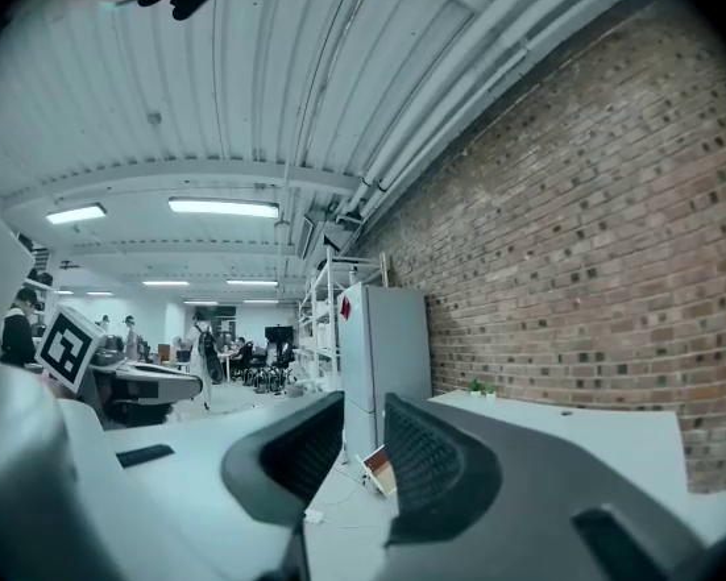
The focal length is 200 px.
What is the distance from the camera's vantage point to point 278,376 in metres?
3.908

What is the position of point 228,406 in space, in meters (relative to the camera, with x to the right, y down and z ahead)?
(-2.318, 1.976, 2.722)

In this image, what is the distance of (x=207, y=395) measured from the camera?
2.701 m

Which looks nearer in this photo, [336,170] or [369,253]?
[336,170]

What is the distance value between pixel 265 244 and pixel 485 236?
3456 millimetres

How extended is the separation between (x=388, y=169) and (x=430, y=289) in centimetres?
112.4

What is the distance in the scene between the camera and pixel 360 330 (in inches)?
48.98

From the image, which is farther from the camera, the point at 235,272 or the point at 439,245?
the point at 235,272

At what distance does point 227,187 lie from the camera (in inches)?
75.73

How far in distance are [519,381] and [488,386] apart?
0.692 ft

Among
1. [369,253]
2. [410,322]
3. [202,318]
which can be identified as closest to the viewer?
[410,322]

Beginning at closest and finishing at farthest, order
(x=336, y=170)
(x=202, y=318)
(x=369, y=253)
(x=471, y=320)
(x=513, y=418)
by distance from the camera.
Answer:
1. (x=513, y=418)
2. (x=471, y=320)
3. (x=336, y=170)
4. (x=369, y=253)
5. (x=202, y=318)

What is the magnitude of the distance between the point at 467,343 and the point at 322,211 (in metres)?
2.266

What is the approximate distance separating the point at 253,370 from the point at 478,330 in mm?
4717

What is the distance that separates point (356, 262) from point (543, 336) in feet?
5.208

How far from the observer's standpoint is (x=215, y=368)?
2868 mm

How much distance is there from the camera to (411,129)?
4.217 ft

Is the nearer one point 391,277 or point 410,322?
point 410,322

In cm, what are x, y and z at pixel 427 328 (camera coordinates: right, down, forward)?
(51.4, 30.2, 152.7)

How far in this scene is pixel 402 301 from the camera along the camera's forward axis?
4.565 feet

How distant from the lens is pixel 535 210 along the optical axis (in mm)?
786

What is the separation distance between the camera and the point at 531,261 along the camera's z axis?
0.822 m

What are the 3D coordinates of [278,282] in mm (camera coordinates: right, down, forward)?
(-1902, -189, 4301)
